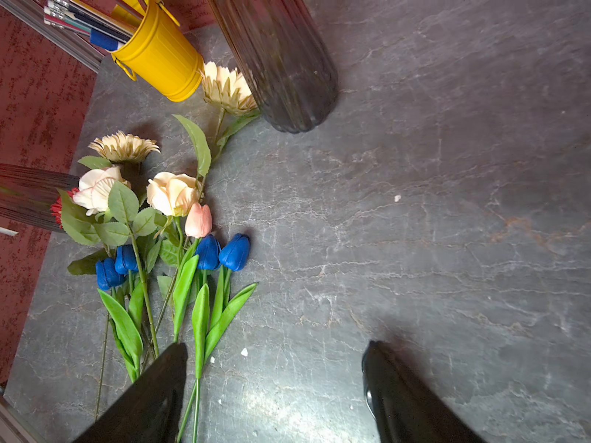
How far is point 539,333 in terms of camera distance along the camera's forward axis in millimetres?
222

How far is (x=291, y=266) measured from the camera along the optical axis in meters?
0.30

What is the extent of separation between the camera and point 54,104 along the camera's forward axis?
516mm

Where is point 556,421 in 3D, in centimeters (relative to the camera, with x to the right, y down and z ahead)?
(19.6, 14.1, 21.1)

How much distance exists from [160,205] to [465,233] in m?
0.35

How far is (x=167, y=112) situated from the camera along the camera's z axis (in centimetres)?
42.8

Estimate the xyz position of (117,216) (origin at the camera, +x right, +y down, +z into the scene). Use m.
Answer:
(-0.272, -0.007, 0.355)

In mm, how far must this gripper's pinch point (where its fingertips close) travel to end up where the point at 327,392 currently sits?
207

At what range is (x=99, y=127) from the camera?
1.626ft

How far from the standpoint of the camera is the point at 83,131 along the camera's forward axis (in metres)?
0.51

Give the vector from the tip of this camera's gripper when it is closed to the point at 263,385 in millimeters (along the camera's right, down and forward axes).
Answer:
(-29, 125, 189)

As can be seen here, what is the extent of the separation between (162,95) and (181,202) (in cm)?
24.5

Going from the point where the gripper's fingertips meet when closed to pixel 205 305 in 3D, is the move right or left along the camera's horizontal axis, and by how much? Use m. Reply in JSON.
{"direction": "left", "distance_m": 0.098}

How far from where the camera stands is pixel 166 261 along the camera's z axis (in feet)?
1.14

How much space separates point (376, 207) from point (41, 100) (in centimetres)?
72.3

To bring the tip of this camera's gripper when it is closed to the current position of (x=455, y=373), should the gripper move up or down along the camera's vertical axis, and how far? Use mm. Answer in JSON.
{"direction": "down", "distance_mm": 75}

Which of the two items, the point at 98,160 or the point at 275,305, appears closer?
the point at 275,305

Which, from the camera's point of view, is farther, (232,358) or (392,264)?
(232,358)

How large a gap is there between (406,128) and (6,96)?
2.402ft

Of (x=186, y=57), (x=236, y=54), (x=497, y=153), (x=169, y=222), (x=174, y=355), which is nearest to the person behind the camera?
(x=174, y=355)

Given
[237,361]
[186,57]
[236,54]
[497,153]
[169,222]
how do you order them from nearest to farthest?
[236,54] → [497,153] → [237,361] → [169,222] → [186,57]

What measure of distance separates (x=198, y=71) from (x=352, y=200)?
33.3 centimetres

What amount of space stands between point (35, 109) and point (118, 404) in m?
0.72

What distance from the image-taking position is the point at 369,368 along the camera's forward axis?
0.349ft

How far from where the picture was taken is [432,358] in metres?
0.24

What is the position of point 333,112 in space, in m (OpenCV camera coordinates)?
(0.047, -0.130, 0.318)
